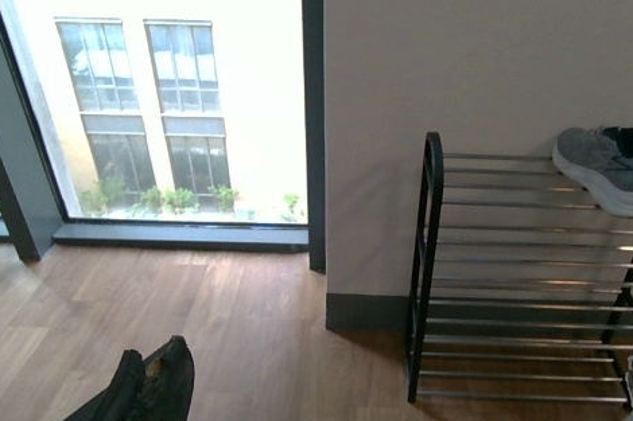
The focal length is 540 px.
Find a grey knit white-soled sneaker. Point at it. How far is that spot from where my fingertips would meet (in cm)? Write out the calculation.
Where the fingertips would meet: at (404, 356), depth ≈ 10.2 cm
Grey knit white-soled sneaker: at (617, 167), depth ≈ 80.2 cm
Forward = object depth - fingertip depth = 80.2 - 10.2 = 70.0 cm
Right of the fingertips ≈ 38.0 cm
Down from the fingertips ≈ -13.5 cm
Total distance = sqrt(forward^2 + right^2 + down^2) = sqrt(70.0^2 + 38.0^2 + (-13.5)^2) = 80.8 cm
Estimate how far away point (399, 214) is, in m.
1.045
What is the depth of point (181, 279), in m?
1.402
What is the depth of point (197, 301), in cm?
131.7
